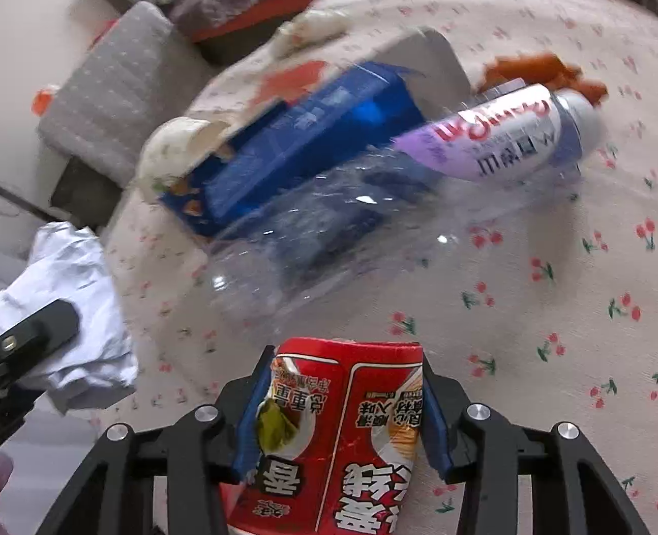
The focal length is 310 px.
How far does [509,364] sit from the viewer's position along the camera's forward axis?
0.106 metres

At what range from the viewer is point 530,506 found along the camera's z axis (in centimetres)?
7.8

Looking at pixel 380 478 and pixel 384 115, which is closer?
pixel 380 478

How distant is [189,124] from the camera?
20.3 cm

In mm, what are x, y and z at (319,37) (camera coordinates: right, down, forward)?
(-12, -231, 254)

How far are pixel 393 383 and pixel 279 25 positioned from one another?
0.941 metres

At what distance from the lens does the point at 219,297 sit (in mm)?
191

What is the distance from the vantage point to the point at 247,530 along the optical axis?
71 millimetres

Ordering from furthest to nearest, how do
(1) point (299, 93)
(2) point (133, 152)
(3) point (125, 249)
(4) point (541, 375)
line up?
(2) point (133, 152) > (3) point (125, 249) > (1) point (299, 93) > (4) point (541, 375)

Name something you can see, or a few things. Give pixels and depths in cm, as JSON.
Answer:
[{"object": "crushed red paper noodle cup", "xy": [333, 454], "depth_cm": 7.9}]

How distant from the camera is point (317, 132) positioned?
0.416ft

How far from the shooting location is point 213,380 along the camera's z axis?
17.1cm

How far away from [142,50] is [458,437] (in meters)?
1.391

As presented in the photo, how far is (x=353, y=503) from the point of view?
7.4 cm

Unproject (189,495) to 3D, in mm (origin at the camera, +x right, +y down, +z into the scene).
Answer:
(-29, 45, 46)

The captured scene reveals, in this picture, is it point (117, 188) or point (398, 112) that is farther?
point (117, 188)

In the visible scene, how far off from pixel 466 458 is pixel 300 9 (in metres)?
0.841

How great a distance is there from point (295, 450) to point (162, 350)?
16.6 centimetres
